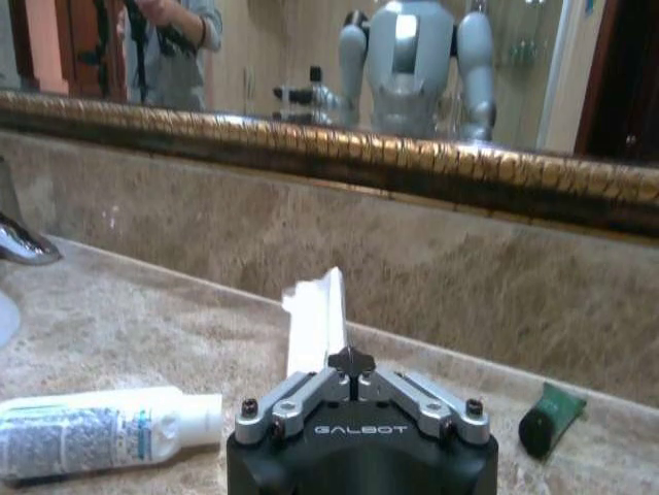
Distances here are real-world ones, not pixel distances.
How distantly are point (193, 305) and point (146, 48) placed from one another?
1.275 meters

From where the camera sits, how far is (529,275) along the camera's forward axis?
0.353 meters

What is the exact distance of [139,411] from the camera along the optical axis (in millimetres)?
229

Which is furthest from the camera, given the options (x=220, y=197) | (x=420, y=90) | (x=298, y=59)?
(x=298, y=59)

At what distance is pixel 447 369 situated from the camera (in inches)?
14.34

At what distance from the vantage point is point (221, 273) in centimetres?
47.6

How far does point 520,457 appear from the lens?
0.274 m

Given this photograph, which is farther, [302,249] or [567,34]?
[567,34]

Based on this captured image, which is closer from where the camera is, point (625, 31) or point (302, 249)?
point (302, 249)

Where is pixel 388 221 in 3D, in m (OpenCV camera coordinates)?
(0.067, -0.029, 0.390)

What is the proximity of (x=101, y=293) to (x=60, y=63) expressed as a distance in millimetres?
2191

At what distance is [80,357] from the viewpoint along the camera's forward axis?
32.8 centimetres

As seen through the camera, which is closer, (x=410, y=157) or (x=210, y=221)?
(x=410, y=157)

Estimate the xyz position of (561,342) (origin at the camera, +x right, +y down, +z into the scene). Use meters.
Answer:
(0.245, 0.071, 0.354)

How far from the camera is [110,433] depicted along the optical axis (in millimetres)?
222

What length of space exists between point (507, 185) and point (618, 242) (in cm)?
11.2

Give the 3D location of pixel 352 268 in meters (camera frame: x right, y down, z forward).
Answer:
(0.026, 0.013, 0.413)

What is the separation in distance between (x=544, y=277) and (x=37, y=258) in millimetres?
664

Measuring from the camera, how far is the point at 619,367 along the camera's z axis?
0.341 metres

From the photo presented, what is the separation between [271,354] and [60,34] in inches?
95.68

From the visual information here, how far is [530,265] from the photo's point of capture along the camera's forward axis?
351mm

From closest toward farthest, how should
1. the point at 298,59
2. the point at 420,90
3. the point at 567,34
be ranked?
the point at 420,90, the point at 567,34, the point at 298,59

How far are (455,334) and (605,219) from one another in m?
0.168
